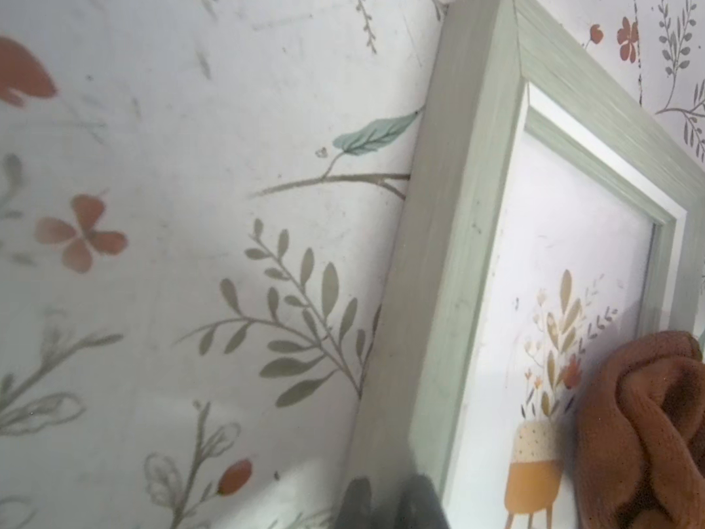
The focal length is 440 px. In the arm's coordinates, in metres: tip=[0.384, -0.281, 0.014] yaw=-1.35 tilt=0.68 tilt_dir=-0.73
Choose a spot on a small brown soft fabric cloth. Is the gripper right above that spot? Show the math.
Small brown soft fabric cloth: at (662, 474)
Going straight down, the gripper lands at: (382, 482)
Error right in the image ≈ 0.089 m
Error up in the image ≈ -0.019 m
Image right, in the arm's axes = (cos(yaw), sin(yaw)) = (cos(-1.35), sin(-1.35)) = (0.219, -0.976)
Image up, in the arm's axes = (-sin(yaw), cos(yaw)) = (0.976, 0.219)
Move = error right × image right + error up × image up = 0.089 × (0.219, -0.976) + (-0.019) × (0.976, 0.219) = (0.001, -0.091) m
New position = tip + move = (0.384, -0.281) + (0.001, -0.091) = (0.385, -0.372) m
Length of the move = √(0.001² + (-0.091)²) = 0.091 m
Lined up (within 0.02 m)? 0.091 ≥ 0.02, so no
